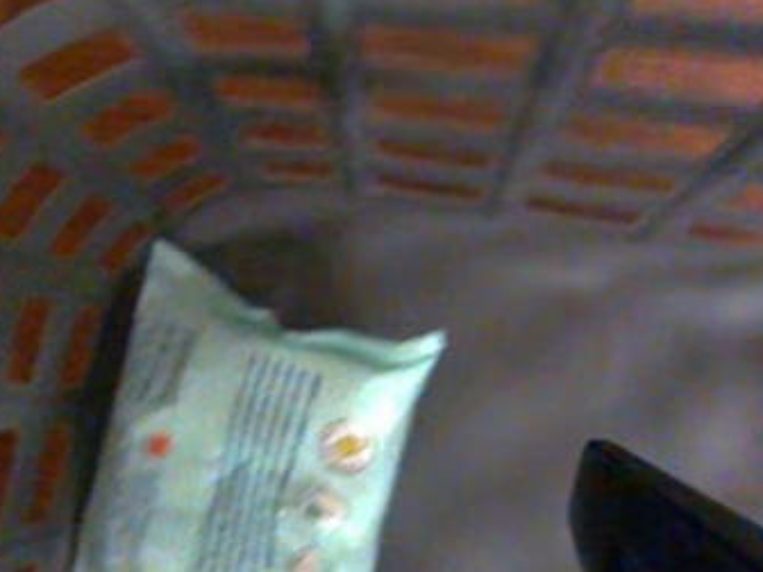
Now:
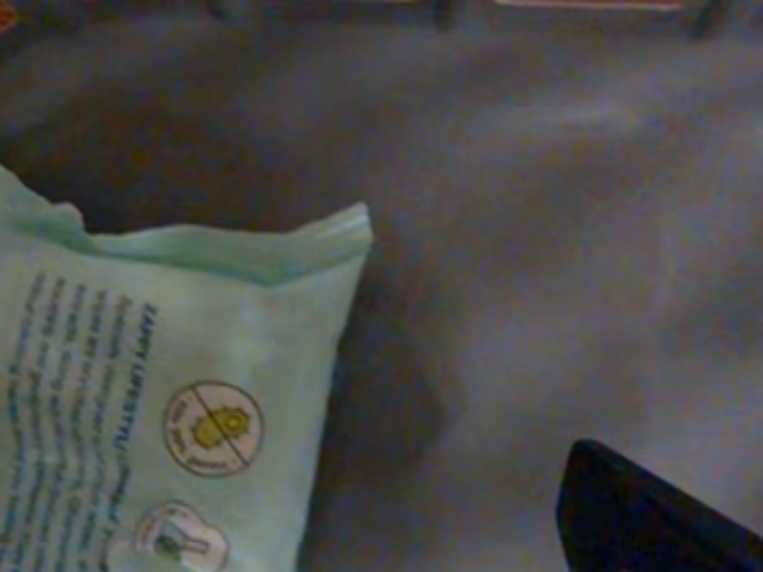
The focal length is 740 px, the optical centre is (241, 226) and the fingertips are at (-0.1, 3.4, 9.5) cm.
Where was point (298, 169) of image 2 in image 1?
[391, 295]
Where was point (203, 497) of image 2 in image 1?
[335, 485]
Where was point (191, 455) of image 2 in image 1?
[331, 460]
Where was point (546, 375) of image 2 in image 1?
[535, 433]
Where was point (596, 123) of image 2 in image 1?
[578, 283]
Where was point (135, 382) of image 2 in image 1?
[305, 416]
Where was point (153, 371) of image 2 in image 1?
[316, 411]
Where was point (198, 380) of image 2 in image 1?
[340, 418]
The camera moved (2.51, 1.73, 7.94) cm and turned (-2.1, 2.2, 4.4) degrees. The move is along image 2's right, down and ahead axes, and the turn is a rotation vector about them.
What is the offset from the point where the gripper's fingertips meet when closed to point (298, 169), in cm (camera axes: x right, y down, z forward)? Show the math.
Match in image 1: (391, 295)
Lens distortion: small
With the camera's turn undone = (391, 295) rotated by (2.1, -2.2, -4.4) degrees = (365, 257)
Shift in y = 257 - 169 = 88 px
Pixels from centre = 257 - 226 = 31 px
Depth = (focal length * move down - pixels from centre * move ahead) / shift = (740 * 1.73 - 31 * 7.94) / 88 = (1280.2 - 246.14) / 88 = 1034.06 / 88 = 11.8 cm
Right of the camera = (x - centre x) * depth / focal length = (298 - 241) * 11.8 / 740 = 0.9 cm
Down from the camera = (y - centre y) * depth / focal length = (169 - 226) * 11.8 / 740 = -0.9 cm
From the fingertips = (right, down, depth) - fingertips = (0.9, -0.9, 11.8) - (-0.1, 3.4, 9.5) = (1.0, -4.3, 2.3) cm
Is that point where the fingertips would close? no
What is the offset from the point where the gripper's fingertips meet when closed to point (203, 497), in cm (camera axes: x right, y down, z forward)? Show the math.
Match in image 1: (335, 485)
Lens distortion: small
With the camera's turn undone = (335, 485) rotated by (2.1, -2.2, -4.4) degrees = (324, 447)
Shift in x = 324 - 203 = 121 px
Pixels from centre = 324 - 241 = 83 px
Depth = (focal length * move right - pixels from centre * move ahead) / shift = (740 * 2.51 - 83 * 7.94) / 121 = (1857.4 - 659.02) / 121 = 1198.38 / 121 = 9.9 cm
Right of the camera = (x - centre x) * depth / focal length = (203 - 241) * 9.9 / 740 = -0.5 cm
Down from the camera = (y - centre y) * depth / focal length = (497 - 226) * 9.9 / 740 = 3.6 cm
From the fingertips = (right, down, depth) - fingertips = (-0.5, 3.6, 9.9) - (-0.1, 3.4, 9.5) = (-0.4, 0.2, 0.4) cm
Is that point where the fingertips would close? yes
